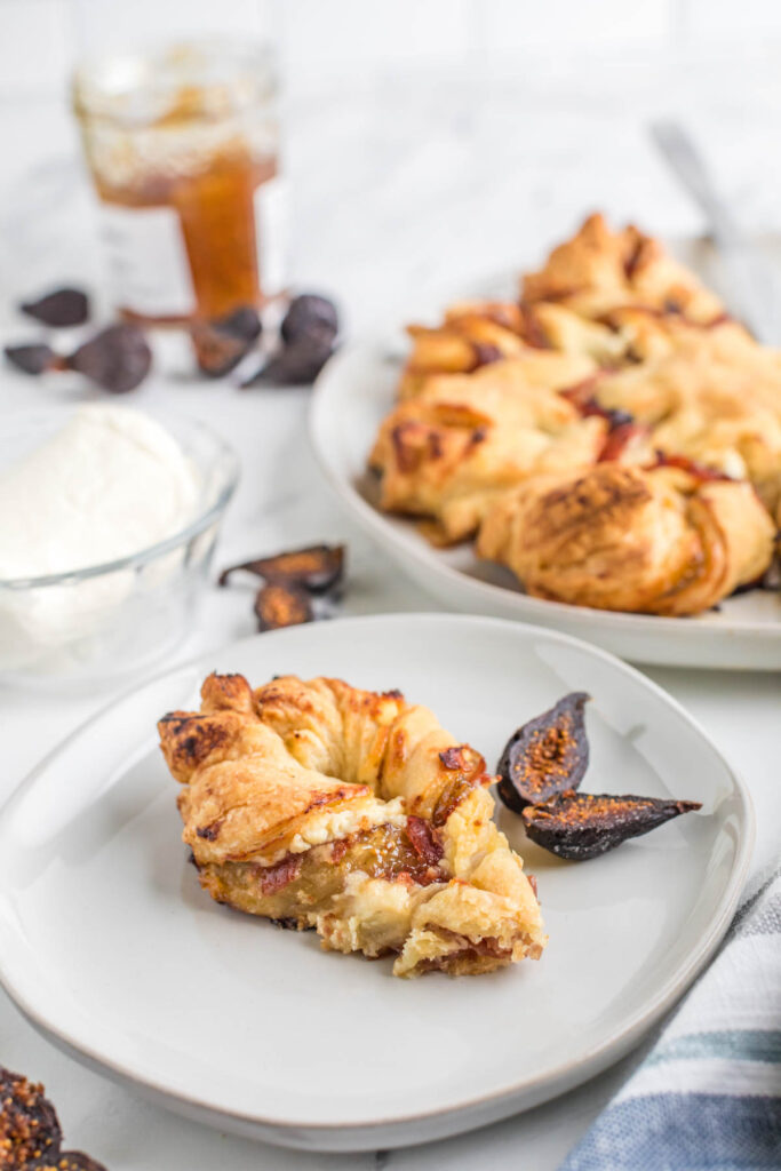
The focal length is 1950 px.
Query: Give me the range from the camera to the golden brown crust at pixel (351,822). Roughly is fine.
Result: approx. 41 cm
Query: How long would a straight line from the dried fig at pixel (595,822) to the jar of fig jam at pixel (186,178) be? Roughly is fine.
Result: approx. 38 cm
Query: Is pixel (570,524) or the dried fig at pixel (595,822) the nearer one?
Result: the dried fig at pixel (595,822)
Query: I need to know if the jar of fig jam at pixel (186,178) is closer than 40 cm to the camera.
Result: no
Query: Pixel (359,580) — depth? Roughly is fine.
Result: approx. 58 cm
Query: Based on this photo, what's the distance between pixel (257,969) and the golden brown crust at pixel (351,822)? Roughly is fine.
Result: approx. 4 cm
